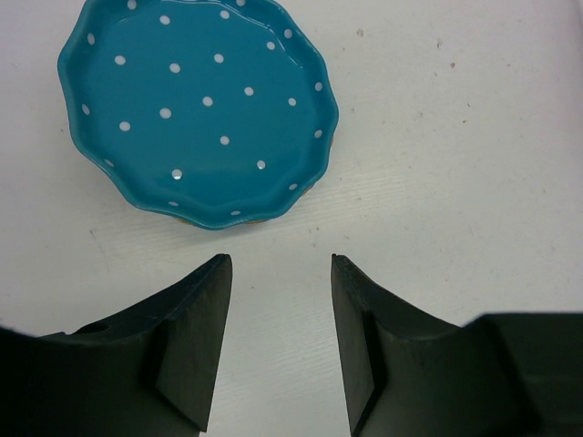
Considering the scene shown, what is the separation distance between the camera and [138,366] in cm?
6.2

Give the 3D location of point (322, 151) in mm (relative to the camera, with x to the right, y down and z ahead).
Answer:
(23, -57, 282)

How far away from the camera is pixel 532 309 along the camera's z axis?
37.9 cm

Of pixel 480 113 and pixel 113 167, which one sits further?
pixel 480 113

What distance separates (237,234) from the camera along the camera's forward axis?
1.067 feet

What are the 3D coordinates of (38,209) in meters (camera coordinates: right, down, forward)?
(-0.215, -0.011, 0.296)

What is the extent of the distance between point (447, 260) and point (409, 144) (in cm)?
12.6

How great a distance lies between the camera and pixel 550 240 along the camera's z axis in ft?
1.273

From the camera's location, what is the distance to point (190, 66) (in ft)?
0.858

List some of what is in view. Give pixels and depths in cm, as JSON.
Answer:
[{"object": "blue plate", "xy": [196, 109], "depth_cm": 26.0}]

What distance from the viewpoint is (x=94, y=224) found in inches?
11.94

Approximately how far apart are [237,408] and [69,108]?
0.886 ft

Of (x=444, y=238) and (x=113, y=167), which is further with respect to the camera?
(x=444, y=238)

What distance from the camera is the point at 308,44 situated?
0.287m

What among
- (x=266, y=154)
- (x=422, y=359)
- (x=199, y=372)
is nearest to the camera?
(x=422, y=359)

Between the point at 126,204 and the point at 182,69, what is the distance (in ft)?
0.415

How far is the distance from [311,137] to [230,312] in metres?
0.169

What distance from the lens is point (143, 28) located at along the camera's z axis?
0.251 m
